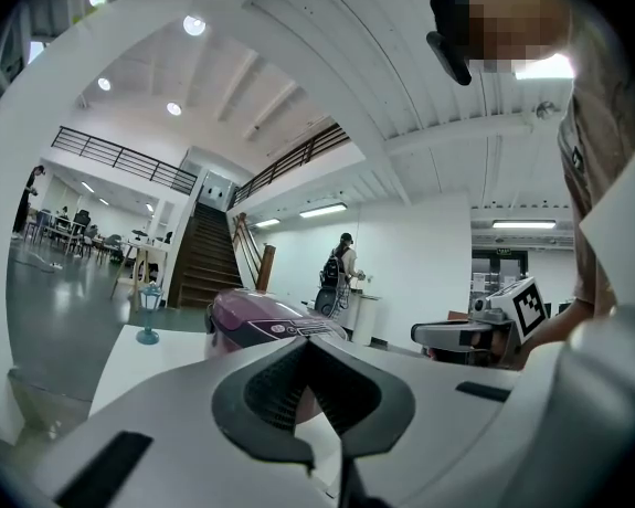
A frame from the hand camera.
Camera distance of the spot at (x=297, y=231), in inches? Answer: 176.1 in.
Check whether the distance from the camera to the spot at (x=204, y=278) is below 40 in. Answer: No.
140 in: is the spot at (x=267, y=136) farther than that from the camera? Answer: Yes.
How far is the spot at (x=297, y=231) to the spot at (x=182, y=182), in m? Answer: 4.614 m.
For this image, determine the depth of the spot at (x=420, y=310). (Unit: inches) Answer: 86.8 in.
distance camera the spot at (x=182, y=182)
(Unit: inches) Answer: 180.9 in.
